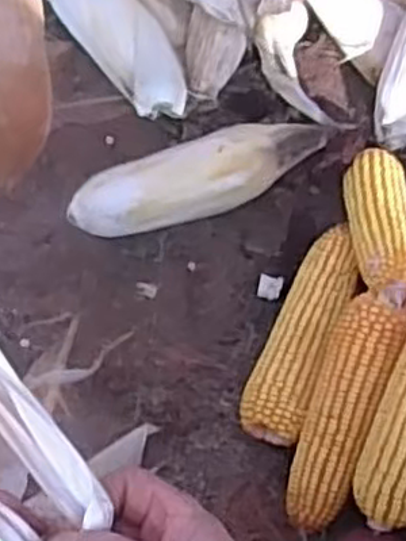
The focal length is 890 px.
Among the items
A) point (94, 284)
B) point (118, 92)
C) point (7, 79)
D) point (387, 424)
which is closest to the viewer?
point (7, 79)

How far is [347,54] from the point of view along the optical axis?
103.8cm

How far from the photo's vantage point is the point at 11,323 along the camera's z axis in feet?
3.010

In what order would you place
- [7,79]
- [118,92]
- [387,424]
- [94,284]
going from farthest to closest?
[118,92] → [94,284] → [387,424] → [7,79]

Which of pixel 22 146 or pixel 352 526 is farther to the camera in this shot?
pixel 352 526

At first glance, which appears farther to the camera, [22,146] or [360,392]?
[360,392]

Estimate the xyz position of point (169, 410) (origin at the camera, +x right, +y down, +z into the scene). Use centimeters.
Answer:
(-3.3, 13.7, 86.7)

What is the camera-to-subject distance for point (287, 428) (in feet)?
2.675

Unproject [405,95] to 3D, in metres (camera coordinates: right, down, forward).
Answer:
(0.210, -0.183, 0.960)

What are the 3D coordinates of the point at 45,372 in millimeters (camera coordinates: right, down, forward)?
(-154, 100, 863)

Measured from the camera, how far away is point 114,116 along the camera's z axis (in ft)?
3.291

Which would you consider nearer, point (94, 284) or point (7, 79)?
point (7, 79)

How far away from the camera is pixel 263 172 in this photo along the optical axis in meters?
0.897

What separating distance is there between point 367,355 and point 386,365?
0.018m

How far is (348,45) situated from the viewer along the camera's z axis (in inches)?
40.91

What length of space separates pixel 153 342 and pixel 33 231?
176 mm

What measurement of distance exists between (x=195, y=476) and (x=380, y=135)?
41.0cm

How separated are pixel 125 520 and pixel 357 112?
72.6 cm

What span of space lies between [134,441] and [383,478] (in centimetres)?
23.7

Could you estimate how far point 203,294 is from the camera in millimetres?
920

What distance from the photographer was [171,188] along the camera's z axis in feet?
2.901

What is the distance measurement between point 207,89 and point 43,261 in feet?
0.869

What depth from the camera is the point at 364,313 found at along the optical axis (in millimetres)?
778
